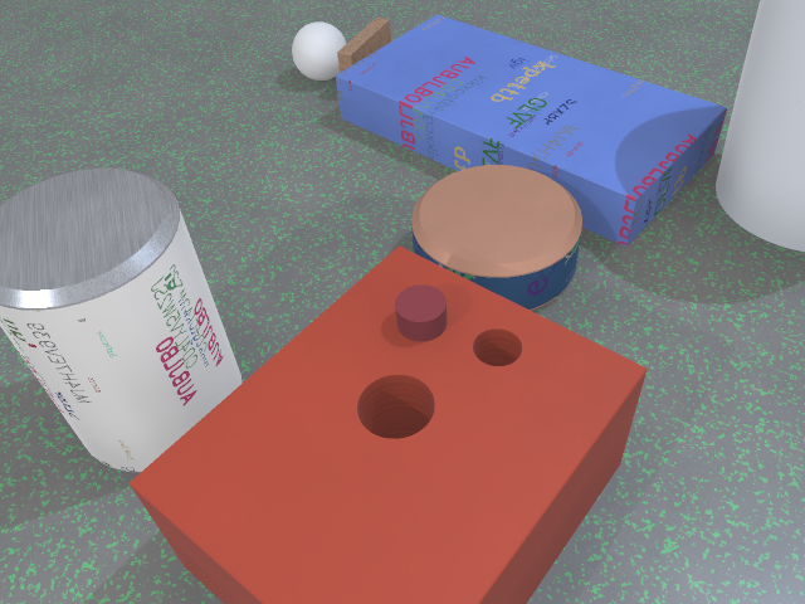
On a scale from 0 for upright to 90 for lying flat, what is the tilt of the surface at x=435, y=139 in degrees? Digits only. 0
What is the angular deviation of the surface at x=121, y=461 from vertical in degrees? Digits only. 0
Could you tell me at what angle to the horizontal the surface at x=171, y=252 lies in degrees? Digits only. 89
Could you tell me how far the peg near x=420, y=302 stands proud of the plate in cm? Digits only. 1.1
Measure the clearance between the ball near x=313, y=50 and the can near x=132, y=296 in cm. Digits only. 23.9
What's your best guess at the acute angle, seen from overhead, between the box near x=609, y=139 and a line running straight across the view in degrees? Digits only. 41
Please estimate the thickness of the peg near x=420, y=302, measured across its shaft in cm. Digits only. 1.9
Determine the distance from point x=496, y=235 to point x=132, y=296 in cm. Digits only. 17.4
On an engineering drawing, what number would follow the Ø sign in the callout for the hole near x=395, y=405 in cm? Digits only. 2.7
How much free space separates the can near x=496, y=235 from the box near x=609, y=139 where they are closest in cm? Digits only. 0.8
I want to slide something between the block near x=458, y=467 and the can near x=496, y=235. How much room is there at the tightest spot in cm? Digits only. 2.9
